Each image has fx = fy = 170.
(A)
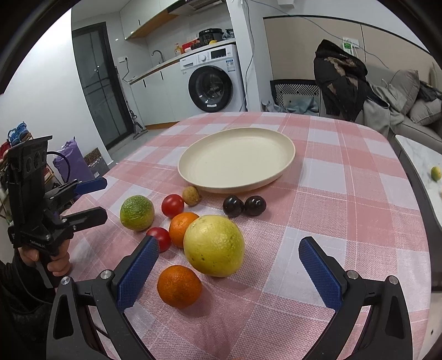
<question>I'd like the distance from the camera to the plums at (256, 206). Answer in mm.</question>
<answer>around 195 mm</answer>
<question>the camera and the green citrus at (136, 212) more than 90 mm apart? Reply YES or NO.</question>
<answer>YES</answer>
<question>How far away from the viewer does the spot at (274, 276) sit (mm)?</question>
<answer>around 143 mm</answer>
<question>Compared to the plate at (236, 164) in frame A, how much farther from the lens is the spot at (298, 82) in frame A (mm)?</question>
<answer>around 1177 mm</answer>
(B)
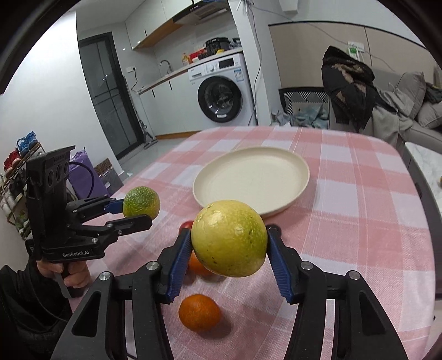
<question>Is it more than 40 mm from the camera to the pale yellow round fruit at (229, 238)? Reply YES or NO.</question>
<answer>YES</answer>
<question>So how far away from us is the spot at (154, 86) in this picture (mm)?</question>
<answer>around 1853 mm</answer>
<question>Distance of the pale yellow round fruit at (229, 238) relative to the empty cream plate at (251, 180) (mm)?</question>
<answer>around 221 mm</answer>
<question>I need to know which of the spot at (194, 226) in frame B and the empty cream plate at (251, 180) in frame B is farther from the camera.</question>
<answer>the empty cream plate at (251, 180) in frame B</answer>
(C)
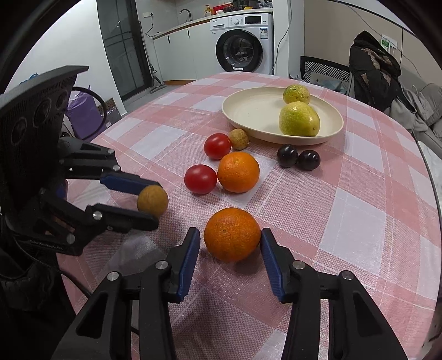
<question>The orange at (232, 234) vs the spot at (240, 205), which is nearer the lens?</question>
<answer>the orange at (232, 234)</answer>
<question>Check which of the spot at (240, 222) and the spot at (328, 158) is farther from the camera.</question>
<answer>the spot at (328, 158)</answer>
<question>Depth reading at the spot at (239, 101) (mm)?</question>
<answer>around 286 mm</answer>
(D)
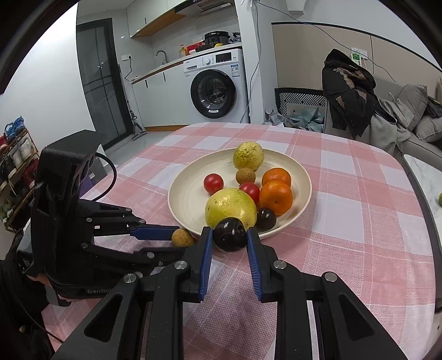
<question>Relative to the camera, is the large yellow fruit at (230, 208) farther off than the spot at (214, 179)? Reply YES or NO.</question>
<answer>NO</answer>
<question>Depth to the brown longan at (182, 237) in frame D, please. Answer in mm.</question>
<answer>around 176 mm</answer>
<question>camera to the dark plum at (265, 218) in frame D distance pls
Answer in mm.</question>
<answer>around 181 mm</answer>
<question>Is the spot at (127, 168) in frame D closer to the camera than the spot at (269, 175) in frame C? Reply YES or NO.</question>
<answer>NO</answer>
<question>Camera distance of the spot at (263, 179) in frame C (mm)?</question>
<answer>around 180 mm</answer>
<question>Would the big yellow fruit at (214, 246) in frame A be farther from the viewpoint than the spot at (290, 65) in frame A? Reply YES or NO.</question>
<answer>NO</answer>
